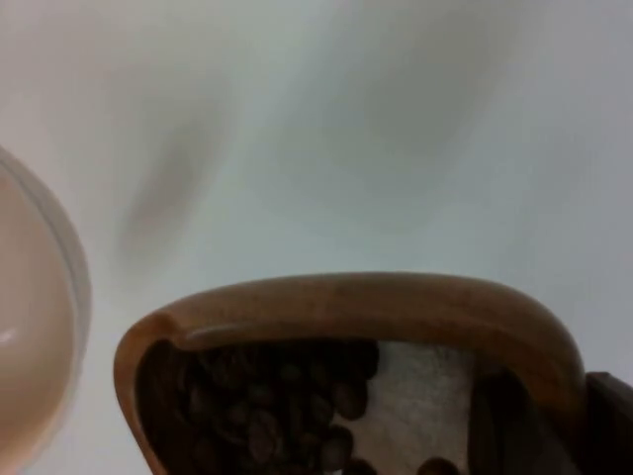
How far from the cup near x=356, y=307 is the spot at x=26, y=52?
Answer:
13.3 inches
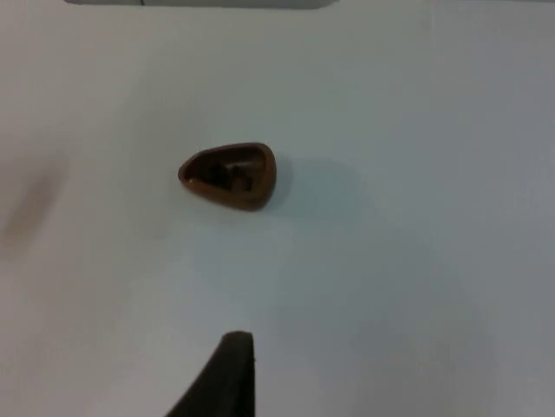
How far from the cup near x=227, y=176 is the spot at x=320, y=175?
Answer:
3.6 inches
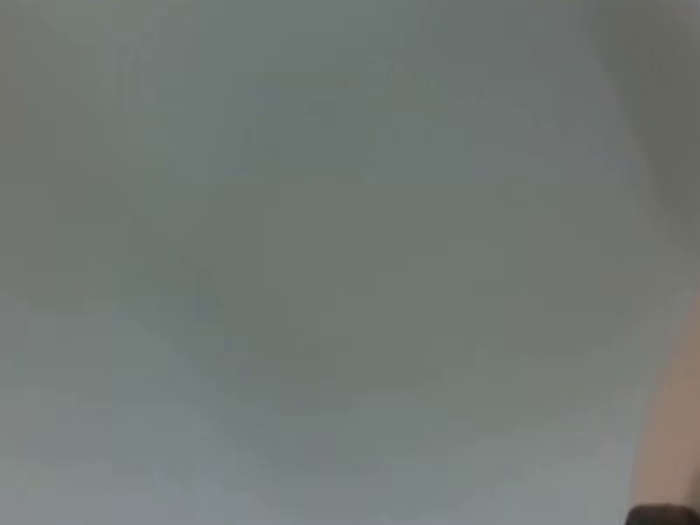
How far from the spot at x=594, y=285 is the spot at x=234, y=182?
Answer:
3.8 inches
